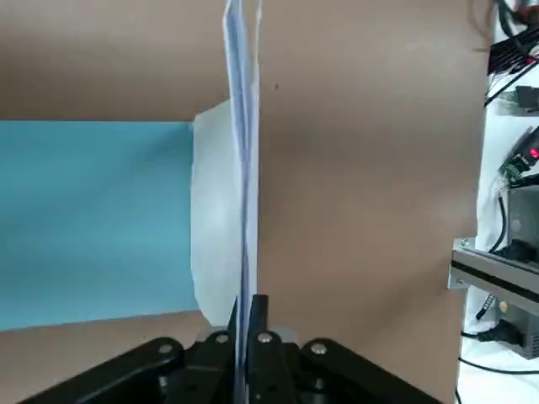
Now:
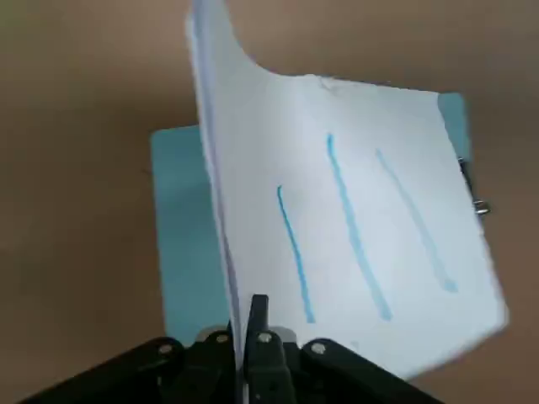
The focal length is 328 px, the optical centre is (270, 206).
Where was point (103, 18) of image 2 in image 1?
out of view
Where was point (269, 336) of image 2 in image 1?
on the gripper
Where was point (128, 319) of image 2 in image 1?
out of view
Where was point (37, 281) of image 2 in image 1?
out of view
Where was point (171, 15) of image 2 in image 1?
out of view
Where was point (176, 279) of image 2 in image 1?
out of view
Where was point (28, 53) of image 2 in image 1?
out of view
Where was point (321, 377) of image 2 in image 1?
on the gripper
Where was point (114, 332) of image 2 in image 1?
out of view
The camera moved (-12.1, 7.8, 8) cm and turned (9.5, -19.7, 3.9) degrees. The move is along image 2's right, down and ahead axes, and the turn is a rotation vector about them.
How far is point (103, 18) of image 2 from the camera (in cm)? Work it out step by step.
Same point in image 1: out of view, so can't triangulate
Depth by eye ~ 35.0 cm
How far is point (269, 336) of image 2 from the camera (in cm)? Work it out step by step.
Same point in image 1: it moves with the camera, so can't triangulate
Depth by eye ~ 10.9 cm
